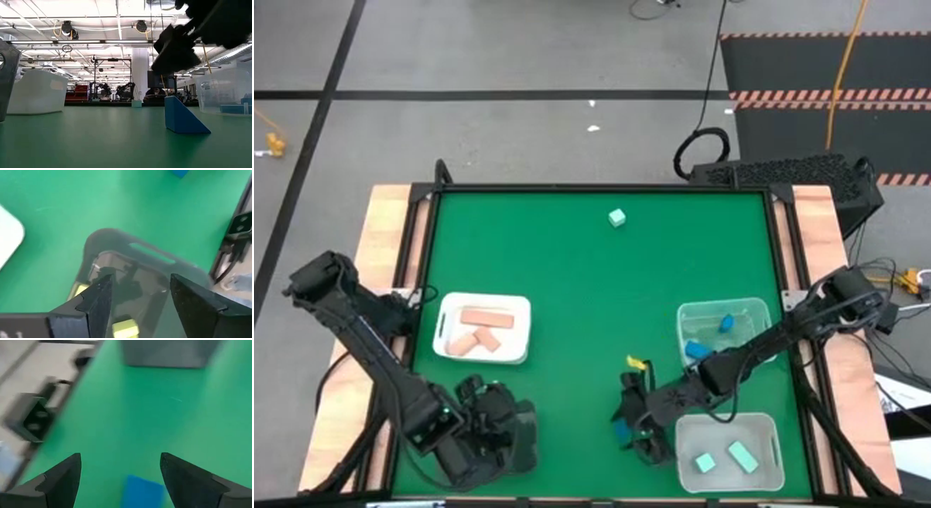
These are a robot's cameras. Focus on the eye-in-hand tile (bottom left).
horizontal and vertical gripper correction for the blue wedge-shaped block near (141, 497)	25 mm to the right, 57 mm down
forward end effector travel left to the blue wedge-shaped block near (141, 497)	26 mm
